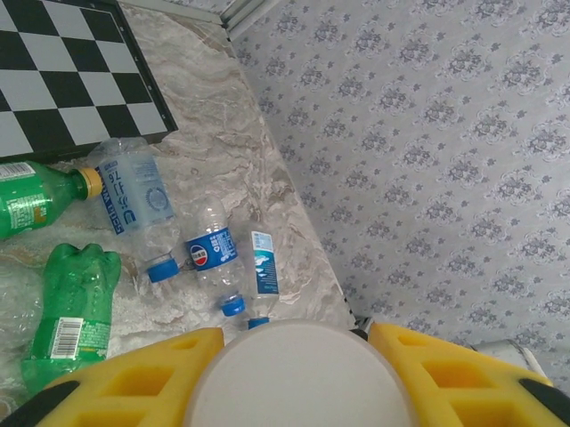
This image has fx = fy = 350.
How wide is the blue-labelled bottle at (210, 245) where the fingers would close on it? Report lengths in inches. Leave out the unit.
2.2

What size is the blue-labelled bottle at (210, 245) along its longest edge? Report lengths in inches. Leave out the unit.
6.3

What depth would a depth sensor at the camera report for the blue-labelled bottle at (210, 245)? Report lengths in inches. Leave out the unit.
16.9

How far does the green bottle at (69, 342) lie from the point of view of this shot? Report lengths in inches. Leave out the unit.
10.9

